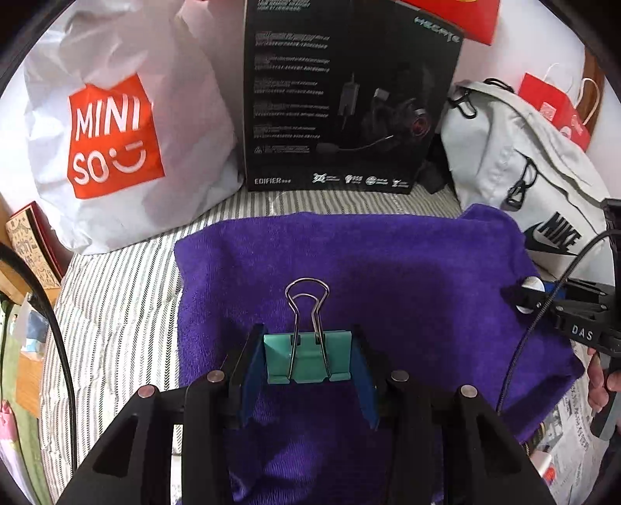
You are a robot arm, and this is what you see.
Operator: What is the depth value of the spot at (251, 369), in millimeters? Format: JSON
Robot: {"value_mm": 80}
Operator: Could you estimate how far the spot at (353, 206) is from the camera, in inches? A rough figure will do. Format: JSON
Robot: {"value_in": 10}
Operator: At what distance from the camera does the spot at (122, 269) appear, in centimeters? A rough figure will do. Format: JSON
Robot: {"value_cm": 18}
